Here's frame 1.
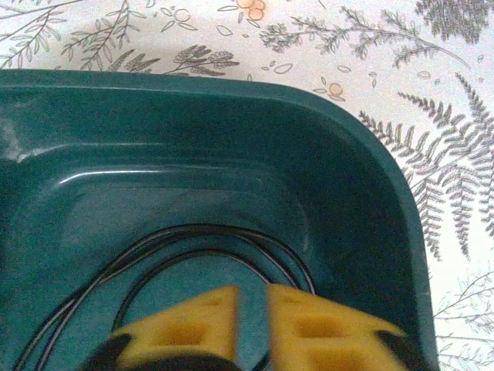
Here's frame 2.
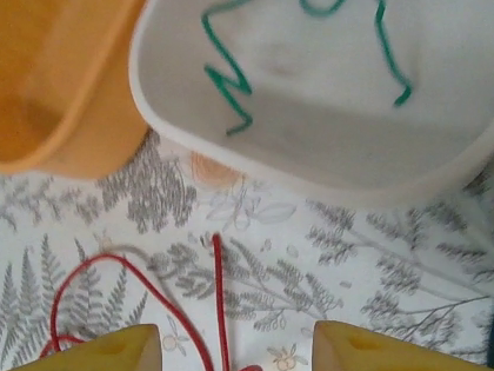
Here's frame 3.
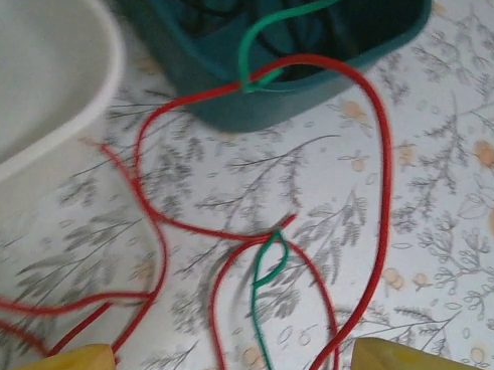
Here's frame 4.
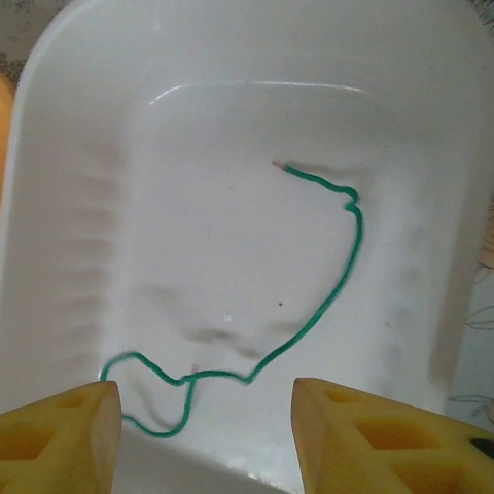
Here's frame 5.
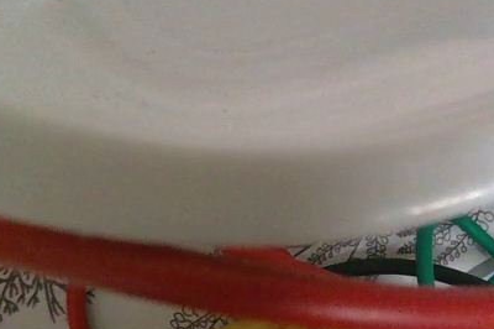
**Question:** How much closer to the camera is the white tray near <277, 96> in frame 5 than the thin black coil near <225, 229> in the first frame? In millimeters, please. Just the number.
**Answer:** 46

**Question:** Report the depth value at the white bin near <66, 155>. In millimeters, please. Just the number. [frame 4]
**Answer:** 177

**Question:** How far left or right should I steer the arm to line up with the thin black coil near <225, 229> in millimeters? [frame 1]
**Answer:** left: 12

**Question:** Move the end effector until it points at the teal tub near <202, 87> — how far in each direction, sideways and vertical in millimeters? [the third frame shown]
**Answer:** left: 14, up: 45

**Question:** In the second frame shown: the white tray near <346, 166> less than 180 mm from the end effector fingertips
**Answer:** yes

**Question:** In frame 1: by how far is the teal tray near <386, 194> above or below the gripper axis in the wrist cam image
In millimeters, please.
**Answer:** up: 28

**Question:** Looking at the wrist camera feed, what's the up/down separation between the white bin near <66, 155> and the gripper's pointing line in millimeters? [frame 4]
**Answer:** up: 33

